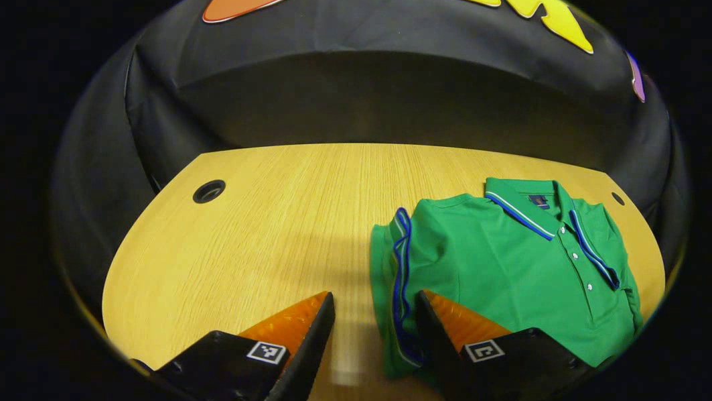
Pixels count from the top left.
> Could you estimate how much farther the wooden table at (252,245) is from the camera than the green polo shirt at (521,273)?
52 mm
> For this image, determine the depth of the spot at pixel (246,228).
206 mm
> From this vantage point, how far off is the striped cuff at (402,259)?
162 mm
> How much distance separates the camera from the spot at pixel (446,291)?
138 mm
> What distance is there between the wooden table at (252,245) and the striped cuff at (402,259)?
141 mm
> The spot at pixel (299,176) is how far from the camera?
281 mm
